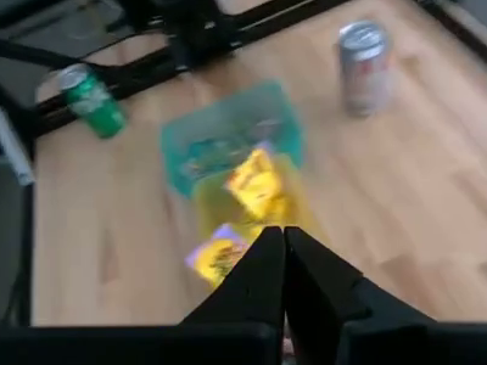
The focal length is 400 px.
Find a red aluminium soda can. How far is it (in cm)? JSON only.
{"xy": [362, 45], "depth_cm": 48.5}
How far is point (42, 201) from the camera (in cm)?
65.0
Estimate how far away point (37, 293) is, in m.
0.551
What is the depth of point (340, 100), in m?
0.605
